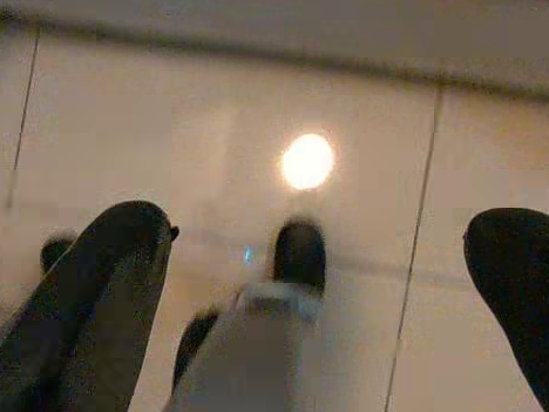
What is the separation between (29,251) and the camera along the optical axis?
669 mm

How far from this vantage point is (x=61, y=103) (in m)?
0.656

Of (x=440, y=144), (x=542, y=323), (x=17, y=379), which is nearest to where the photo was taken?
(x=17, y=379)

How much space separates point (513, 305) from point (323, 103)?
0.555 m

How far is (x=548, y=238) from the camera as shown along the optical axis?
0.081 meters

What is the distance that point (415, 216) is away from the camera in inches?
24.27

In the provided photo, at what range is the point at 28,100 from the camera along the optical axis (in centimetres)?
66.0

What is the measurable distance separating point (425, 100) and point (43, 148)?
51.8 cm

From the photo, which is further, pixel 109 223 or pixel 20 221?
pixel 20 221

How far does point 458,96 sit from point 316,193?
0.725 ft

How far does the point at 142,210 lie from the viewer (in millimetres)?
95

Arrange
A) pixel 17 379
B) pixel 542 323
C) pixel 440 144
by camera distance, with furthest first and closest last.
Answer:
pixel 440 144 > pixel 542 323 > pixel 17 379

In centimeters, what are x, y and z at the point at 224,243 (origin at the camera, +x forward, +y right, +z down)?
(64.1, -6.6, 5.0)

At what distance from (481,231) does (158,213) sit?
0.216 feet

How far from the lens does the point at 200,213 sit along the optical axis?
642 mm

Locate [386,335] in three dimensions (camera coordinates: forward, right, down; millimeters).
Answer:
(634, 147, 170)

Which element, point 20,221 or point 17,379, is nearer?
point 17,379

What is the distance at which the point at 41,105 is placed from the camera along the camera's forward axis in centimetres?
65.8

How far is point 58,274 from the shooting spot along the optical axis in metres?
0.073

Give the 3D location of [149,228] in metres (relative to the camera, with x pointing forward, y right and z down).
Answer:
(0.093, -0.024, 0.004)

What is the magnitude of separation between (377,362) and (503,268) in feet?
1.935

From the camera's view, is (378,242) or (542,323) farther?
(378,242)

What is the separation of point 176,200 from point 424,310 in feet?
1.172
